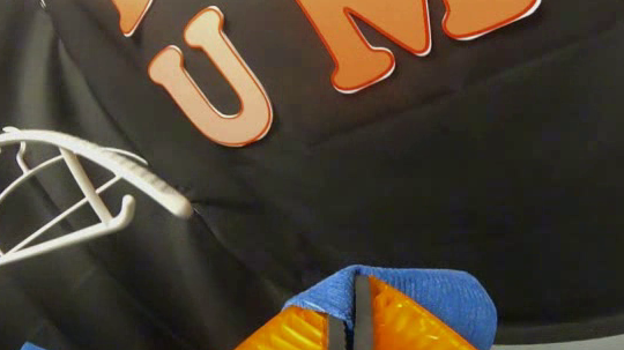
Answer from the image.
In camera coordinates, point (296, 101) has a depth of 0.702 m.
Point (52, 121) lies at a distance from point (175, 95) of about 0.420 m.
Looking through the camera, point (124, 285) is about 1.041 m away.
